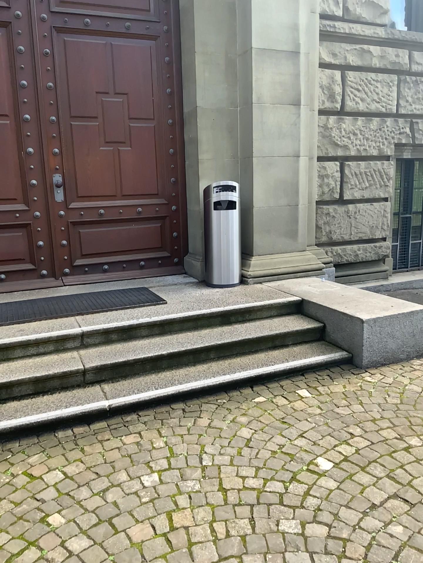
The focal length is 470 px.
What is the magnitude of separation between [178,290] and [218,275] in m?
0.48

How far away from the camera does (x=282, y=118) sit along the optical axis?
484 cm

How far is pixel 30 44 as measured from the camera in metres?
4.38

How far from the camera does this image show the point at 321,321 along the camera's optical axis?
410cm

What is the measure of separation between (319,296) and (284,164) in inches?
62.8

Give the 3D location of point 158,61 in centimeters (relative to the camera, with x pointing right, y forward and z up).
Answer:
(-54, 493, 224)

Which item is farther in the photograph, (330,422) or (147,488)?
(330,422)

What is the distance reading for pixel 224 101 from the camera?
4820 mm

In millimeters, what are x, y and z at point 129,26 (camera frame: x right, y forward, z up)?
(-812, 4734, 2511)

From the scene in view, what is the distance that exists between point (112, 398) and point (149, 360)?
55cm

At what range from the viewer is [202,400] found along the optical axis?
313 cm

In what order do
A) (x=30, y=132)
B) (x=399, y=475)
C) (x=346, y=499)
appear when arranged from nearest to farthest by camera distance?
(x=346, y=499)
(x=399, y=475)
(x=30, y=132)

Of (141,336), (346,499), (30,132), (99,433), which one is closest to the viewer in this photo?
(346,499)

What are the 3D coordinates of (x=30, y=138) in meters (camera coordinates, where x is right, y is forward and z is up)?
(-1.74, 4.54, 1.32)

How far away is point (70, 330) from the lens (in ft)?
11.5

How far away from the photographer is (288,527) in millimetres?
1981

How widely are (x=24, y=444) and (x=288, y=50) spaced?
14.0 feet

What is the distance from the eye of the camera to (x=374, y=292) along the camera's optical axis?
4227 mm

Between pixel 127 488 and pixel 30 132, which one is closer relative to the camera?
pixel 127 488

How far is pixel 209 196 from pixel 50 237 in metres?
1.66

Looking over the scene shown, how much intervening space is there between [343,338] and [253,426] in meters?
1.36

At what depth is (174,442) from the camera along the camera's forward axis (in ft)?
8.69

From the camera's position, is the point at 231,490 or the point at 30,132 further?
the point at 30,132
